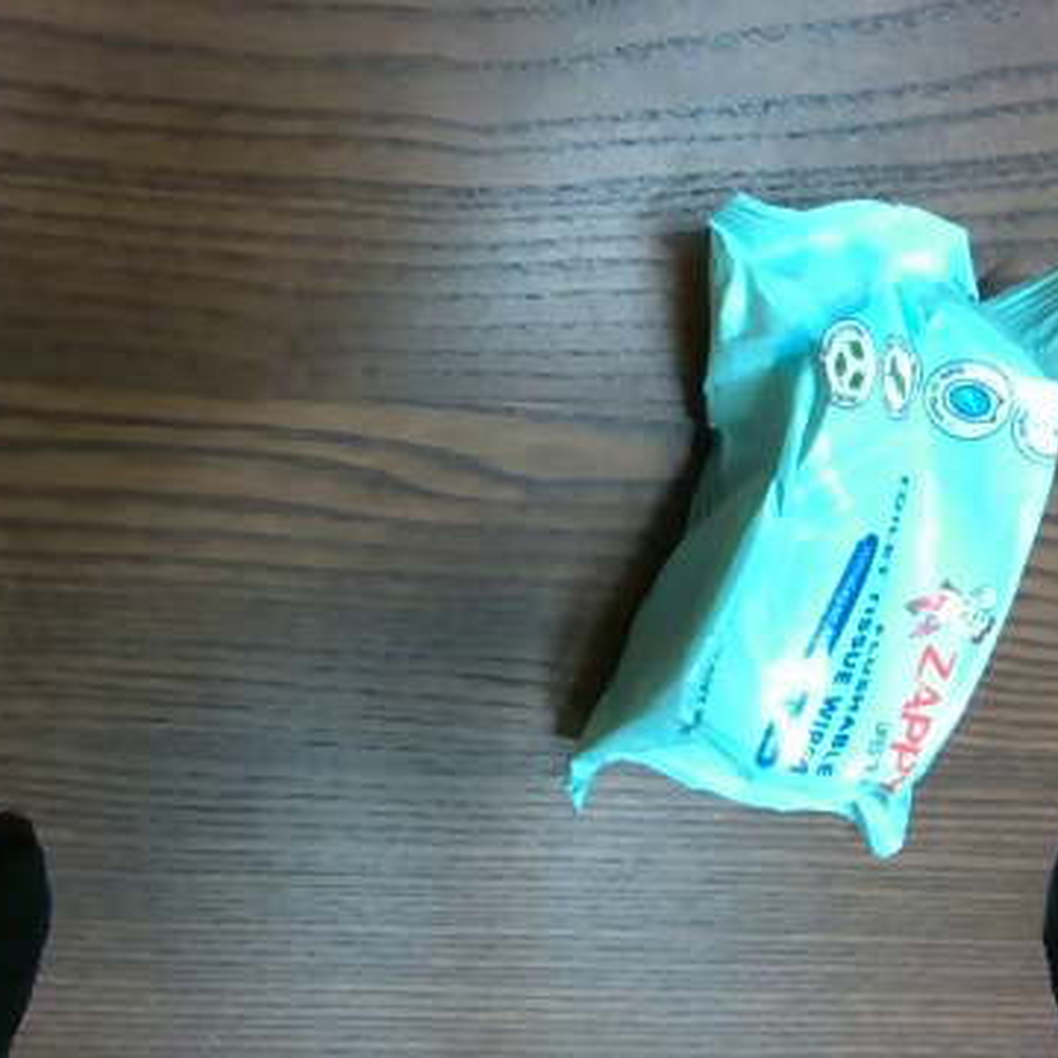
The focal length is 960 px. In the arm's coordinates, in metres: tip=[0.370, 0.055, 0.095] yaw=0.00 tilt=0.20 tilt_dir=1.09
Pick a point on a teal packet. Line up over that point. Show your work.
Teal packet: pixel (900, 395)
Where the gripper would land: (478, 556)
Offset right in the picture ~ 0.069 m
Offset up in the picture ~ 0.038 m
Picture right, in the arm's axes = (cos(yaw), sin(yaw)) = (cos(0.00), sin(0.00)) = (1.000, 0.000)
Picture up, in the arm's axes = (-sin(yaw), cos(yaw)) = (0.000, 1.000)
Move = offset right * picture right + offset up * picture up = 0.069 * (1.000, 0.000) + 0.038 * (0.000, 1.000) = (0.069, 0.038) m
Goal = tip + move = (0.370, 0.055) + (0.069, 0.038) = (0.439, 0.093) m
Distance to move = sqrt(0.069**2 + 0.038**2) = 0.079 m
Lined up before moving (within 0.02 m)? 0.079 >= 0.02, so no
